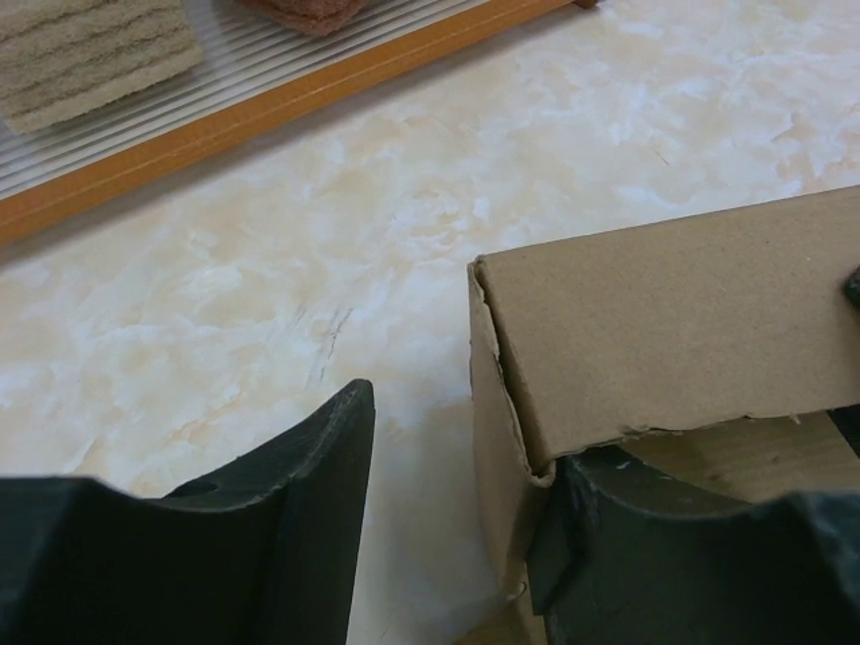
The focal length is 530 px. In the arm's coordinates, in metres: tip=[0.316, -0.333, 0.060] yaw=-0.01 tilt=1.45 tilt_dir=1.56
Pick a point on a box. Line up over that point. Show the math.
Box: pixel (694, 341)
Where the gripper would land: (445, 445)
Gap right in the image ~ 0.052 m
Gap up in the image ~ -0.012 m (measured in the arm's xy plane; from this camera angle, the point appears above the landing spot)
Image right, in the arm's axes = (cos(yaw), sin(yaw)) = (cos(-0.01), sin(-0.01)) = (1.000, -0.010)
Image up, in the arm's axes = (-sin(yaw), cos(yaw)) = (0.010, 1.000)
Move = gap right * image right + gap up * image up = 0.052 * (1.000, -0.010) + (-0.012) * (0.010, 1.000) = (0.052, -0.013) m
New position = tip + move = (0.316, -0.333) + (0.052, -0.013) = (0.368, -0.346) m
Length of the move = sqrt(0.052**2 + (-0.013)**2) = 0.054 m
Lined up before moving (within 0.02 m)? 0.054 >= 0.02, so no
